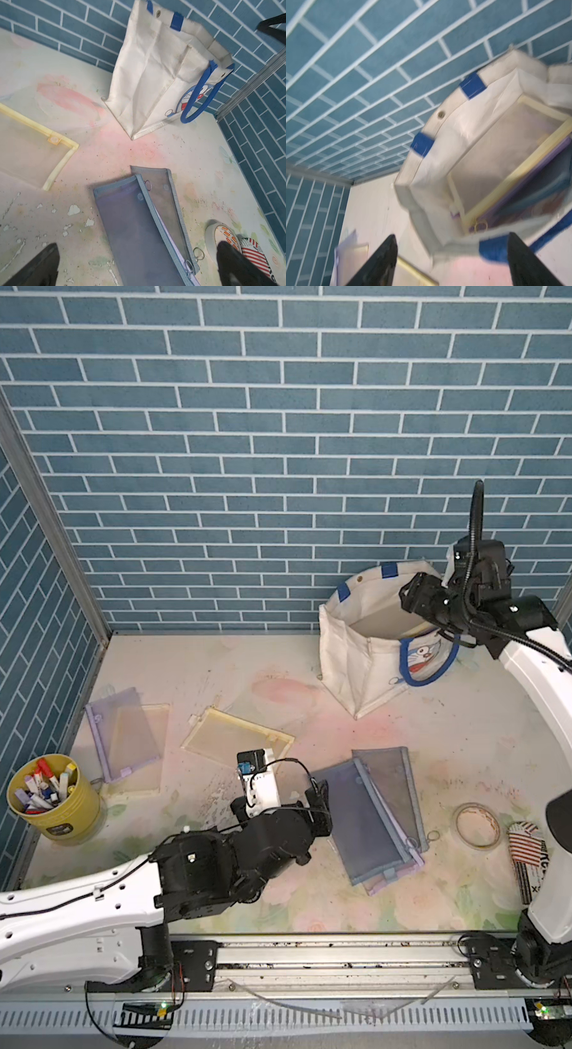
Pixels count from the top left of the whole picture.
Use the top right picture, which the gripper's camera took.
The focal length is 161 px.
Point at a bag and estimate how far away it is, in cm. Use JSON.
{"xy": [429, 173], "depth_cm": 32.2}
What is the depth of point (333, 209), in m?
0.697
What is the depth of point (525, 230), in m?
0.171
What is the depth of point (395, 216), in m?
0.552
